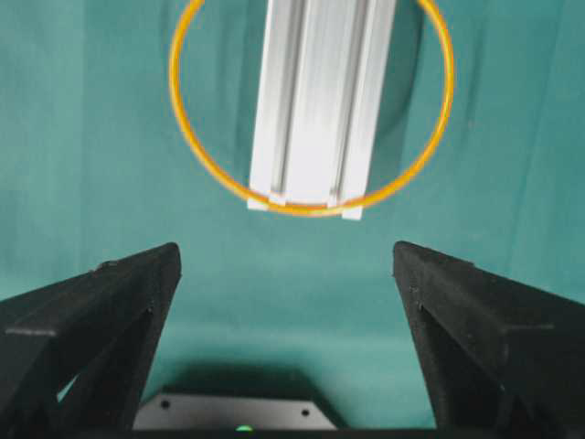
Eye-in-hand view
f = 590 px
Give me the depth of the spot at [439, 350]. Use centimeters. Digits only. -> 13
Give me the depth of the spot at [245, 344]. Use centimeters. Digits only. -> 37
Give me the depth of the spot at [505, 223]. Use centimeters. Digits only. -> 35
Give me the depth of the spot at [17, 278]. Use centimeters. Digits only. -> 34
